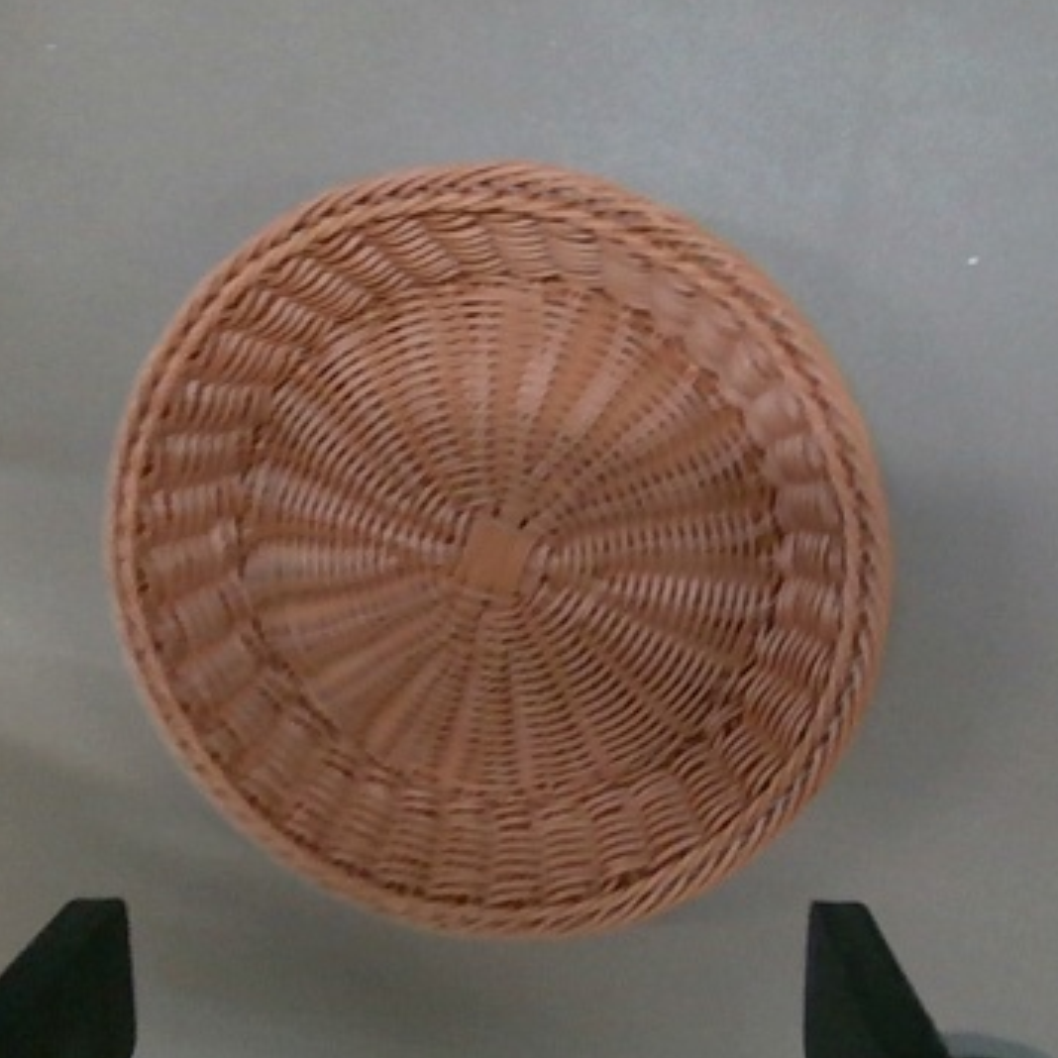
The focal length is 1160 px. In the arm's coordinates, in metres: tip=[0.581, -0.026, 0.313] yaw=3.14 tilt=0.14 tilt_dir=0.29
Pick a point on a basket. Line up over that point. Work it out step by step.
Basket: pixel (500, 551)
Going straight down, the gripper lands at: (630, 528)
Error right in the picture ~ -0.052 m
Error up in the picture ~ -0.010 m
Picture right, in the arm's axes = (cos(yaw), sin(yaw)) = (cos(3.14), sin(3.14)) = (-1.000, 0.002)
Picture up, in the arm's axes = (-sin(yaw), cos(yaw)) = (-0.002, -1.000)
Move = error right * picture right + error up * picture up = -0.052 * (-1.000, 0.002) + (-0.010) * (-0.002, -1.000) = (0.052, 0.010) m
New position = tip + move = (0.581, -0.026) + (0.052, 0.010) = (0.633, -0.016) m
Length of the move = sqrt(0.052**2 + 0.010**2) = 0.053 m
Already lined up (within 0.02 m)? 0.053 >= 0.02, so no
